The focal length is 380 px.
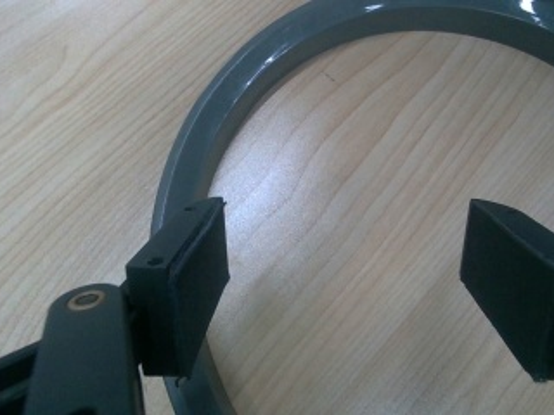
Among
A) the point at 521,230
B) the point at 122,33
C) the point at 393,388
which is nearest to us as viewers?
the point at 521,230

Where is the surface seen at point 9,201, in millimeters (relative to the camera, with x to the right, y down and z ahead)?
(-110, -3, 165)

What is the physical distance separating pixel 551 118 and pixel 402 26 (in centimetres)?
8.7

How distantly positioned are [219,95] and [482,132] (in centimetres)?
12.3

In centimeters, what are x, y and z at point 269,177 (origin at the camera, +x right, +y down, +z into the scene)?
(-0.3, -1.3, 16.6)

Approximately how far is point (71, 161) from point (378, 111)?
138 mm

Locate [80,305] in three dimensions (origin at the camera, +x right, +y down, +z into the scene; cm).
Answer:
(-3.5, 1.8, 7.1)

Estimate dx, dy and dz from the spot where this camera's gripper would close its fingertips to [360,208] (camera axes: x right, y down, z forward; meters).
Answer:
(0.017, -0.007, 0.050)

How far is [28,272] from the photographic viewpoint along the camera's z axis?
15.7 cm

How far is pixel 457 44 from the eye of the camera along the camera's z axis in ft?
0.605

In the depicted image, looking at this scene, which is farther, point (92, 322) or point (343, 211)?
point (343, 211)

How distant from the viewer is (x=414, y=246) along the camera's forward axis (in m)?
0.157

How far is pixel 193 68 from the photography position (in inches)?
7.16

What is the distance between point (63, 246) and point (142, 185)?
0.128ft

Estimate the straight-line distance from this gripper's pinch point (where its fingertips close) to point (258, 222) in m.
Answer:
0.056

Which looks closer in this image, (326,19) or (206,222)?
(206,222)

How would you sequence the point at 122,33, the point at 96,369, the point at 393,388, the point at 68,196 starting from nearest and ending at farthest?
the point at 96,369, the point at 393,388, the point at 68,196, the point at 122,33

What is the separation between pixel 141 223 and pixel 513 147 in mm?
172

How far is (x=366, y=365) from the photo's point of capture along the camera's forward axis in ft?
0.475

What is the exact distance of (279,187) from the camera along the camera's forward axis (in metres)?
0.165

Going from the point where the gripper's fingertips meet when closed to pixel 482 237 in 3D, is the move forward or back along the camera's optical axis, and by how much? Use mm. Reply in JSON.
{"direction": "back", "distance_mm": 23}

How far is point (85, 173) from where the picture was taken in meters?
0.168

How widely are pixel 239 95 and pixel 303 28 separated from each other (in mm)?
45

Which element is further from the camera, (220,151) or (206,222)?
(220,151)

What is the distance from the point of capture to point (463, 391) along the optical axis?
14.1cm

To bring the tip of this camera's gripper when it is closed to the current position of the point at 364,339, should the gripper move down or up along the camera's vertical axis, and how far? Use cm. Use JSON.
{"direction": "down", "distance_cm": 4.6}

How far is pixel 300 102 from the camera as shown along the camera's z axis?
6.93 inches
